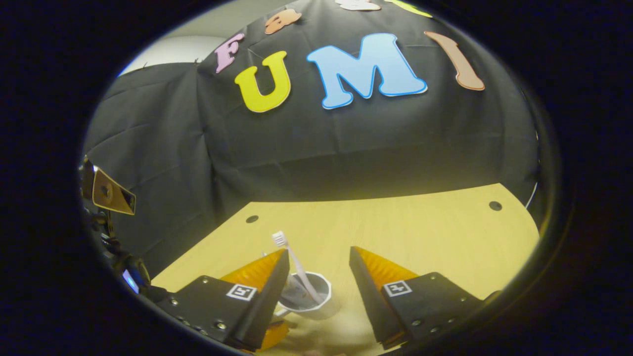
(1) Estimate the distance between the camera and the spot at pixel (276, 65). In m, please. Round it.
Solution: Maybe 0.49 m.
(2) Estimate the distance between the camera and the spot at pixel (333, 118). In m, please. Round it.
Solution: Maybe 0.51 m.
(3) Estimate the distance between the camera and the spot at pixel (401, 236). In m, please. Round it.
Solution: Maybe 0.32 m.
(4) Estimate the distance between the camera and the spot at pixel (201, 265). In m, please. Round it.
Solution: Maybe 0.32 m.
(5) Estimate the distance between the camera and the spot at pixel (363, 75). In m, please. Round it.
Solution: Maybe 0.39 m.
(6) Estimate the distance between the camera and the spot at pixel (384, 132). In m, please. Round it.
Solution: Maybe 0.45 m.
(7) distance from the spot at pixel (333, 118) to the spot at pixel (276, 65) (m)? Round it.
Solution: My estimate is 0.40 m.
